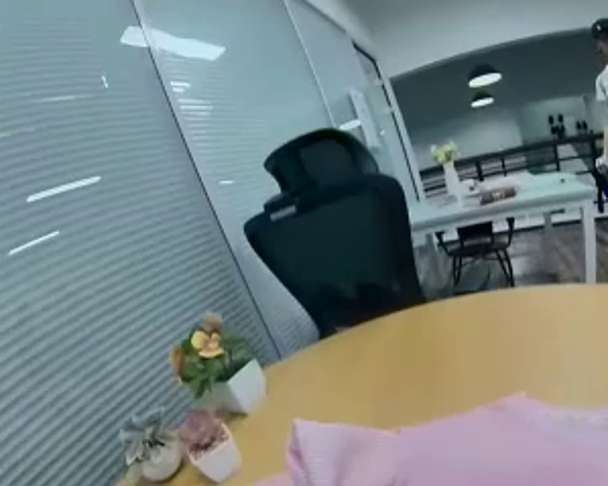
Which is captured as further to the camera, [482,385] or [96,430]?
[96,430]

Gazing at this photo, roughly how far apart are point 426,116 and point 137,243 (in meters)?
4.231

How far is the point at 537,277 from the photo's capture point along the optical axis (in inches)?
78.24

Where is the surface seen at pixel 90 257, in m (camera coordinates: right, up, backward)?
(-0.461, -0.005, -0.616)

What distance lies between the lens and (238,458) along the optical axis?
28.0 centimetres

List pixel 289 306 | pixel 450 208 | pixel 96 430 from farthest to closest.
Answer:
pixel 450 208 > pixel 289 306 > pixel 96 430

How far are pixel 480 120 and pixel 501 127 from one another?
0.280m

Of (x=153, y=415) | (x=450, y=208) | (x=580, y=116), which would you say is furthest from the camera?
(x=580, y=116)

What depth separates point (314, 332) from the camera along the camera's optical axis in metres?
1.160

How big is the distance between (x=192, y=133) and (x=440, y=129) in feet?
12.945

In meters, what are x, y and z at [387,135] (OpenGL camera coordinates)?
(0.778, 1.066, -3.008)

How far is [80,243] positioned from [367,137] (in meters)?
2.081

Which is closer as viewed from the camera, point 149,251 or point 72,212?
point 72,212

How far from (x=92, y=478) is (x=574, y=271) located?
113.31 inches

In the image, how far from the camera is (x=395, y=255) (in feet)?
2.283

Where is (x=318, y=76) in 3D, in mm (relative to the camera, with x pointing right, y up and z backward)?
(72, 1008, -1870)

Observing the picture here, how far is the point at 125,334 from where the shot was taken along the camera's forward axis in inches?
24.40

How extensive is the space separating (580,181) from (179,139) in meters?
1.721

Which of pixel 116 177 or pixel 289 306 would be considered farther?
pixel 289 306

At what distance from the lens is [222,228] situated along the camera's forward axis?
0.931 m

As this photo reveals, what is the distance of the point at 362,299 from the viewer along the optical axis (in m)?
0.826

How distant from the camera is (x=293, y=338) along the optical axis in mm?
1045

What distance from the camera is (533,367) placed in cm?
26.9
